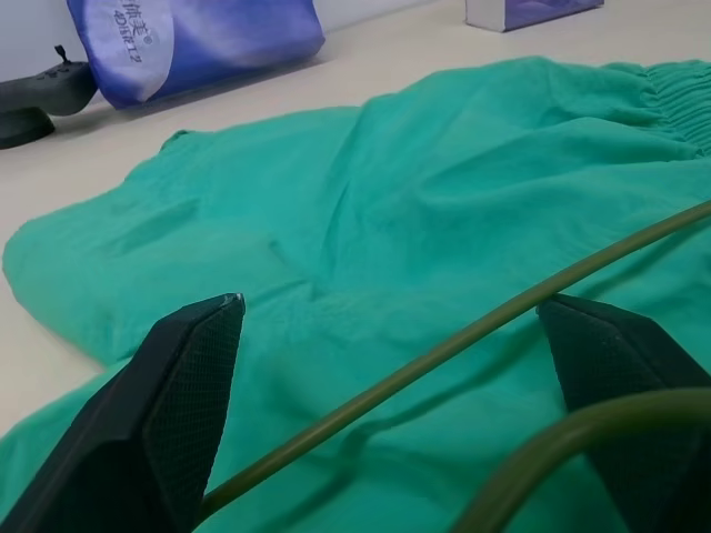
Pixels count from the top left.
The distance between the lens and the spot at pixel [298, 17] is 18.4 inches.
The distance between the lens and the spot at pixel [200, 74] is 17.9 inches.
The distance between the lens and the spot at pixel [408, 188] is 6.9 inches.
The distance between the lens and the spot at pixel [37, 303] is 7.0 inches.
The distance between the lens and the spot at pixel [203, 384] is 3.1 inches.
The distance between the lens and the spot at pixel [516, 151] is 6.7 inches.
